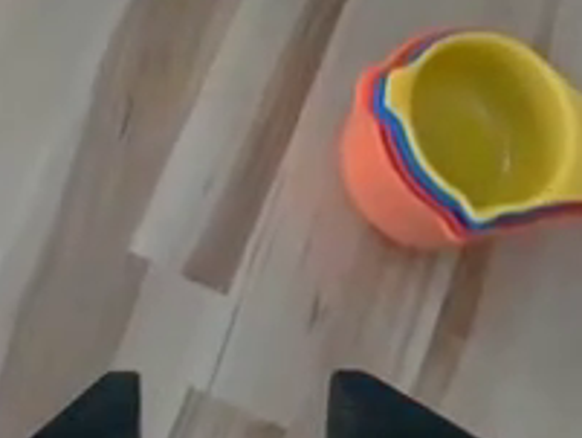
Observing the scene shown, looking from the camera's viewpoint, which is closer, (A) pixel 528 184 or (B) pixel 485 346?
(A) pixel 528 184

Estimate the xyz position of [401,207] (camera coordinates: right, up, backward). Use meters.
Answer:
(0.041, 0.004, -0.375)

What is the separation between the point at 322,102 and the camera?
422mm

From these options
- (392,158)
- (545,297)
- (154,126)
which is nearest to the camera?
(392,158)

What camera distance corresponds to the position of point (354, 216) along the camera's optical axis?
0.41 m

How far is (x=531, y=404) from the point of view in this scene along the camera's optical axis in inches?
16.37

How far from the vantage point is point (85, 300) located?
36.4 cm

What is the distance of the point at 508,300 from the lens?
42.6 centimetres

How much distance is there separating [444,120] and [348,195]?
5.4 cm

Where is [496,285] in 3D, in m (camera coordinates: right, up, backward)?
(0.088, -0.030, -0.426)

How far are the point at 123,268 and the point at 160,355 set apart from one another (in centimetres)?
3.8

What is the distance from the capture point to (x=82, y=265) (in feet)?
1.21

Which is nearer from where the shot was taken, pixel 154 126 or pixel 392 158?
pixel 392 158

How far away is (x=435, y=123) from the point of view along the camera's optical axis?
15.08 inches

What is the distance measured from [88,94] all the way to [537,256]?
0.21 meters

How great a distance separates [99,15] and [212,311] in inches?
5.33

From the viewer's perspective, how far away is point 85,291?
36.5 cm

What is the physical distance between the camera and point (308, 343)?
390mm

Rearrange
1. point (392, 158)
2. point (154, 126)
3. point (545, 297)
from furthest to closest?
point (545, 297)
point (154, 126)
point (392, 158)

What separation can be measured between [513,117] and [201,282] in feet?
0.47

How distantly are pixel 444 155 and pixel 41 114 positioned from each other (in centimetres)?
16.4

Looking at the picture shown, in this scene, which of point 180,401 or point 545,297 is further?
point 545,297

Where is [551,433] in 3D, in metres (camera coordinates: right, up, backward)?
(0.109, -0.092, -0.415)
